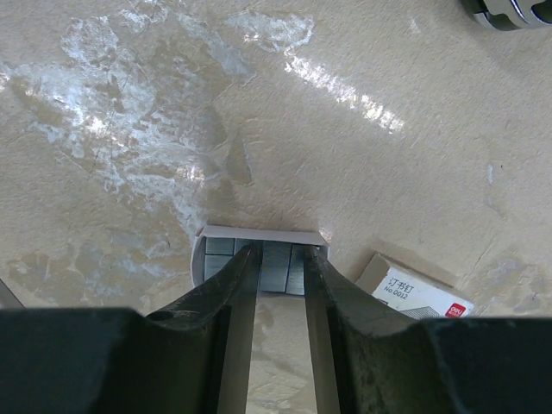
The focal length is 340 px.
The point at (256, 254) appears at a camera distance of 14 cm.
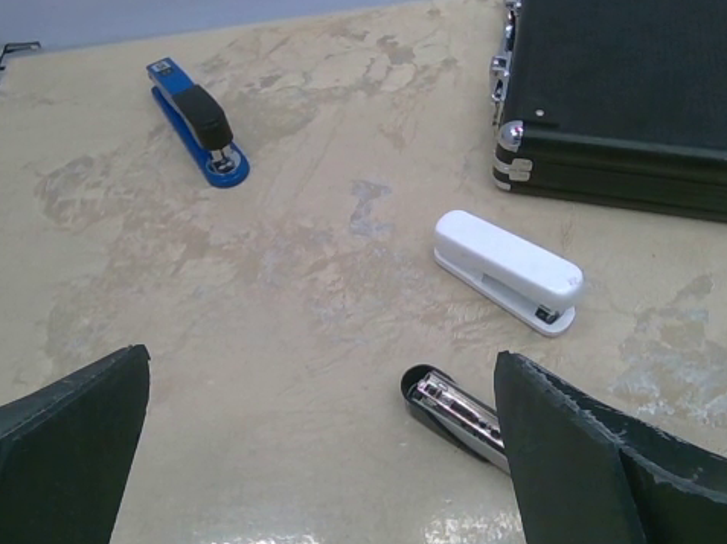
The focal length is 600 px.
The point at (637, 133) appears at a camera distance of 40 cm.
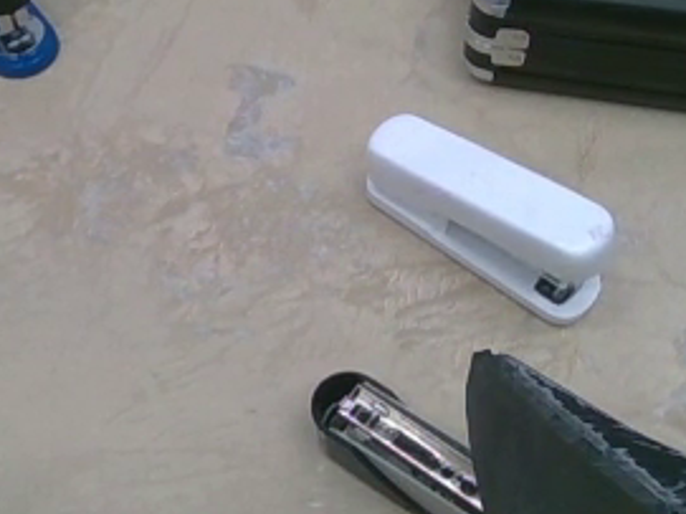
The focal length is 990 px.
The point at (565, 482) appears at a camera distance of 11 cm.
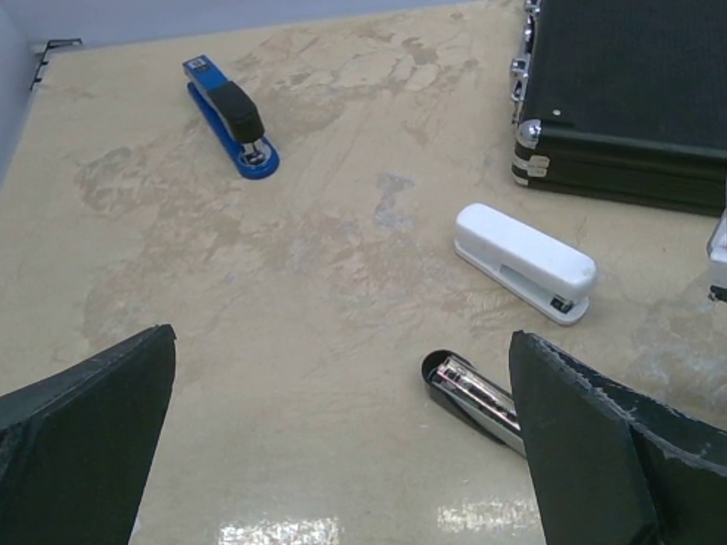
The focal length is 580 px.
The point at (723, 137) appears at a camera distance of 39 cm.
